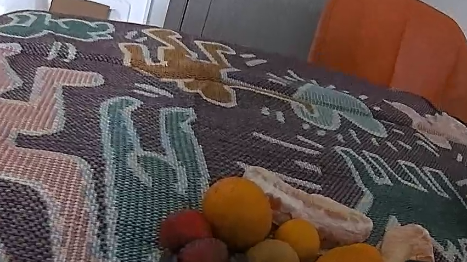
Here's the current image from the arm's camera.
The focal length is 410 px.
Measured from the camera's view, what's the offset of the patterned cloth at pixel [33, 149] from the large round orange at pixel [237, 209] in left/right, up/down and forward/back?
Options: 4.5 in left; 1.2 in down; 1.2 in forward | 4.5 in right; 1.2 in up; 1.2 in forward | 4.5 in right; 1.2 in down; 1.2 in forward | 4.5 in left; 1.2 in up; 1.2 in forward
4.5 in left; 1.2 in up; 1.2 in forward

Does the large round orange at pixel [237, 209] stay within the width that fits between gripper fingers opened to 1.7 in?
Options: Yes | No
Yes

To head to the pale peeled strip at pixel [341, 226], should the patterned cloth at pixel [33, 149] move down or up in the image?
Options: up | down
down

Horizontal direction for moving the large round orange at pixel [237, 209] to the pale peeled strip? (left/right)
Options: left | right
right

